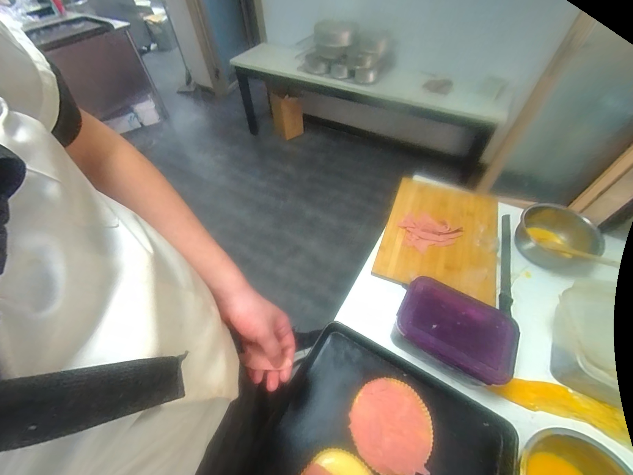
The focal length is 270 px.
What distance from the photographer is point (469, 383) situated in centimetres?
52.0

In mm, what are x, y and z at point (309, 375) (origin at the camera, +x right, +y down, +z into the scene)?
(-15, 297, 571)

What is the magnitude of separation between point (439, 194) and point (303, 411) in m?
0.70

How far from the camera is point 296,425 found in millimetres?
516

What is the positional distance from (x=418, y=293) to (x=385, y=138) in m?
2.28

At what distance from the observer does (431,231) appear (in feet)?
2.51

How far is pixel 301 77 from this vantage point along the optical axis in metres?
1.80

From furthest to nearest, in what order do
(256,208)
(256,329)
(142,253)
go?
(256,208)
(256,329)
(142,253)

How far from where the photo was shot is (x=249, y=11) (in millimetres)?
1901

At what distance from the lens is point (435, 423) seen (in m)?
0.53

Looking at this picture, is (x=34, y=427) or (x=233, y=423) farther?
(x=233, y=423)

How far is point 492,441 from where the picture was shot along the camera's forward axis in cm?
48.3

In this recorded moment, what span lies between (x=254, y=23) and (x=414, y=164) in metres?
1.57

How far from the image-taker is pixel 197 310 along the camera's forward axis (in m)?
0.29

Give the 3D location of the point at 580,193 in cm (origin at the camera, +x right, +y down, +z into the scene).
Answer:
(167.7, -28.0, 169.0)

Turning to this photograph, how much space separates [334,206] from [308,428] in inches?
66.39

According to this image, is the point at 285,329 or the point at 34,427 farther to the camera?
the point at 285,329

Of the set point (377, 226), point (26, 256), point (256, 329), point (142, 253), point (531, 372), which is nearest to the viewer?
point (26, 256)

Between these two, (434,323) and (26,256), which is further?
(434,323)

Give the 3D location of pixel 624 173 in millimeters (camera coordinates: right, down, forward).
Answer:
(1837, -382, 1587)

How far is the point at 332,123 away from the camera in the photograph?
267.9cm

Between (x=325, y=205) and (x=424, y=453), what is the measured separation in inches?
68.70

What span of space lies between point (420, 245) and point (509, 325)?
291 mm
